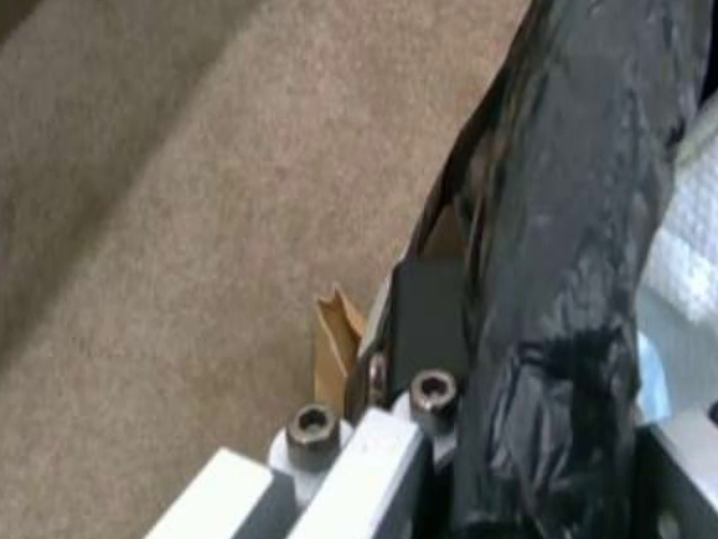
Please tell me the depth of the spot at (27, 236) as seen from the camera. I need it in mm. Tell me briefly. 521 mm or so.
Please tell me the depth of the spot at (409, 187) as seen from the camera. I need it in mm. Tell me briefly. 609 mm or so.
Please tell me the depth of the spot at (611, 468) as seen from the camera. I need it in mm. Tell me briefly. 72 mm or so.
